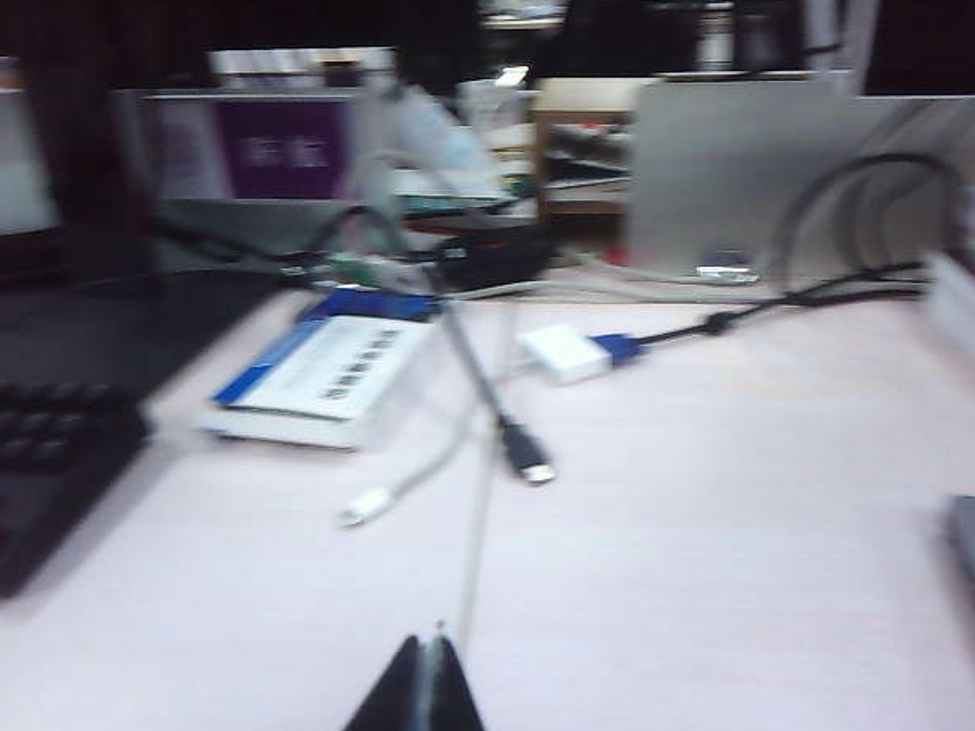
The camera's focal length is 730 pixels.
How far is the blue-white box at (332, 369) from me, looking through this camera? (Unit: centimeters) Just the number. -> 47.1
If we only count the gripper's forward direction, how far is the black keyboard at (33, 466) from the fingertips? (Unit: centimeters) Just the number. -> 23.4
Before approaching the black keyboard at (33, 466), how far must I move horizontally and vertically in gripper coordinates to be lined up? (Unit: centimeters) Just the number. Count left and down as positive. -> (22.7, 14.3)
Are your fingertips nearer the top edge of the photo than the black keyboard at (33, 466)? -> no
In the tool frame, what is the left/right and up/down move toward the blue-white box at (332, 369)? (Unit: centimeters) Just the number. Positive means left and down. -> (10.1, 14.9)
